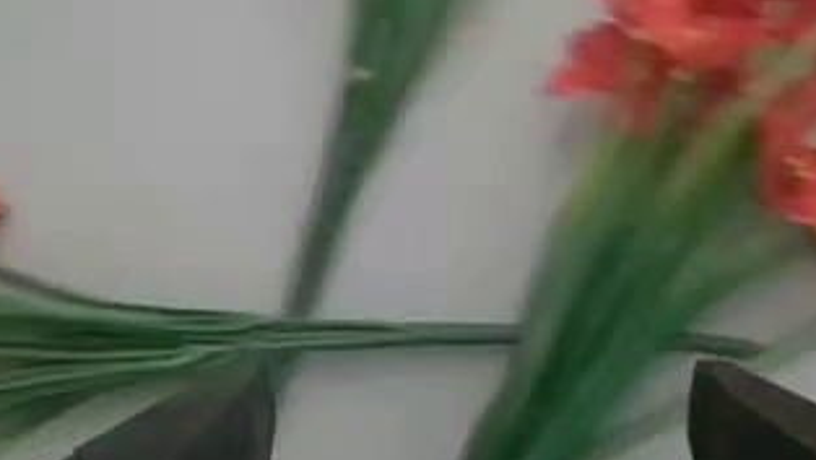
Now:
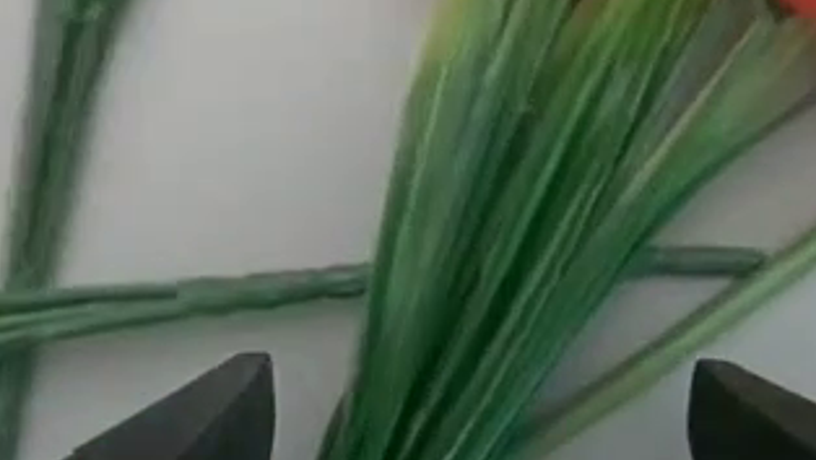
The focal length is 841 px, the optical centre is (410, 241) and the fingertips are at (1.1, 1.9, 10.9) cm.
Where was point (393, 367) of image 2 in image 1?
[526, 375]
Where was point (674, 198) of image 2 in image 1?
[702, 304]
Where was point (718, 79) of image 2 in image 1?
[734, 234]
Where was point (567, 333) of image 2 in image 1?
[633, 373]
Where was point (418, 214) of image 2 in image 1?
[547, 295]
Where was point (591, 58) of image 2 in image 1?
[658, 216]
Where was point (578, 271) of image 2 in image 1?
[641, 338]
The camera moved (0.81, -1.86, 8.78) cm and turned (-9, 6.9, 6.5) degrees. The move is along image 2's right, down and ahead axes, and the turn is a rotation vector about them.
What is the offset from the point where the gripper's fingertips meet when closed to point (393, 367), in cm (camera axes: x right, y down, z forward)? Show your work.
Same point in image 1: (526, 375)
Lens distortion: small
Without the rotation = (526, 375) rotated by (9, -6.9, -6.5) degrees = (430, 233)
Parallax in y = 233 - 367 = -134 px
Pixels from centre = 233 - 241 = -8 px
Depth = (focal length × move down - pixels from centre × move ahead) / parallax = (841 × (-1.86) - (-8) × 8.78) / (-134) = (-1564.26 - (-70.24)) / (-134) = -1494.02 / (-134) = 11.1 cm
Right of the camera = (x - centre x) × depth / focal length = (393 - 410) × 11.1 / 841 = -0.2 cm
Down from the camera = (y - centre y) × depth / focal length = (367 - 241) × 11.1 / 841 = 1.7 cm
From the fingertips = (right, down, depth) - fingertips = (-0.2, 1.7, 11.1) - (1.1, 1.9, 10.9) = (-1.3, -0.2, 0.2) cm
Would the fingertips close on that exact spot? yes
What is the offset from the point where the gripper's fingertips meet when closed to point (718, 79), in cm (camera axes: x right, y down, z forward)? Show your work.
Same point in image 1: (734, 234)
Lens distortion: small
Without the rotation = (734, 234) rotated by (9, -6.9, -6.5) degrees = (617, 73)
Parallax in x = 617 - 718 = -101 px
Pixels from centre = 617 - 410 = 207 px
Depth = (focal length × move right - pixels from centre × move ahead) / parallax = (841 × 0.81 - 207 × 8.78) / (-101) = (681.21 - 1817.46) / (-101) = -1136.25 / (-101) = 11.2 cm
Right of the camera = (x - centre x) × depth / focal length = (718 - 410) × 11.2 / 841 = 4.1 cm
Down from the camera = (y - centre y) × depth / focal length = (79 - 241) × 11.2 / 841 = -2.2 cm
From the fingertips = (right, down, depth) - fingertips = (4.1, -2.2, 11.2) - (1.1, 1.9, 10.9) = (3.0, -4.1, 0.3) cm
Would the fingertips close on that exact spot? no
